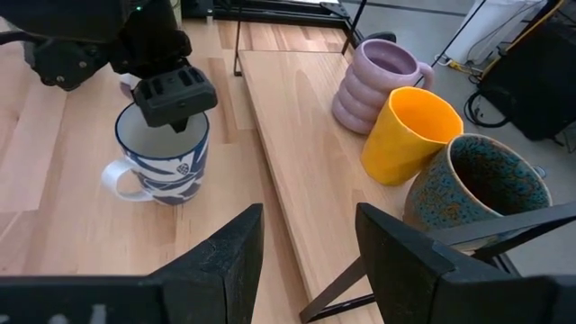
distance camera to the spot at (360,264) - 18.5 centimetres
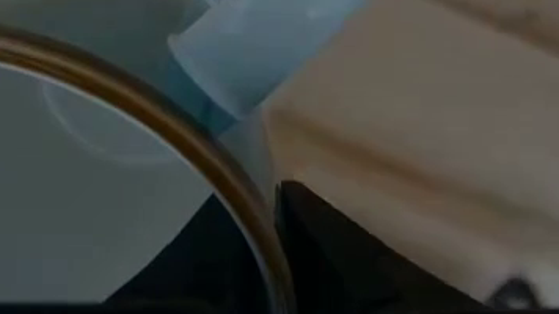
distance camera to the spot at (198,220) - 8.3 centimetres
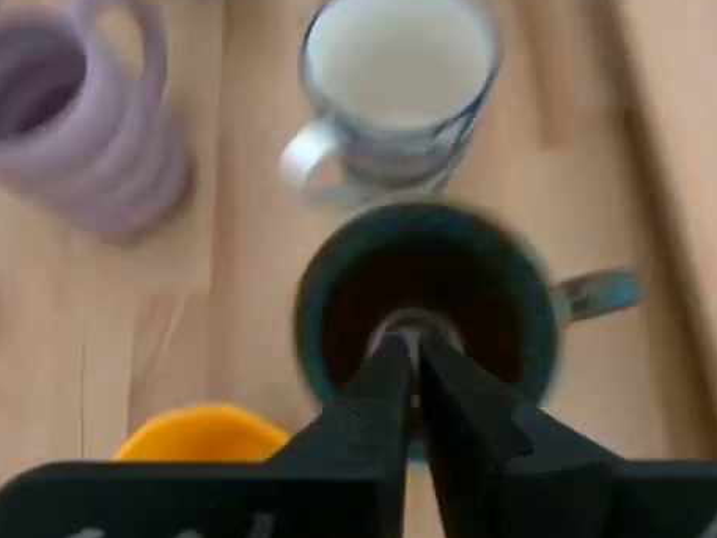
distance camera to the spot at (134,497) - 3.5 centimetres
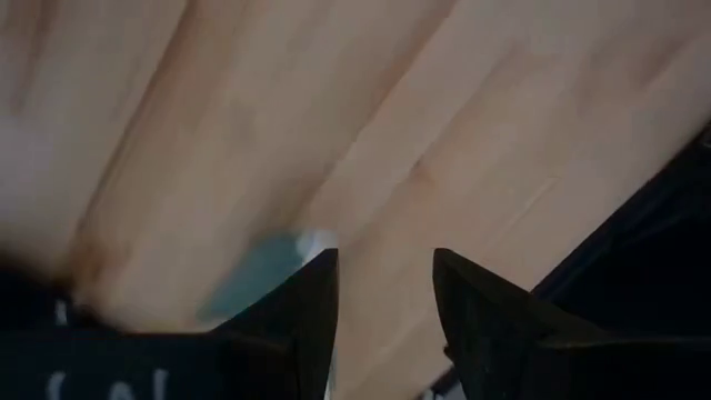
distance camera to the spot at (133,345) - 3.5 centimetres
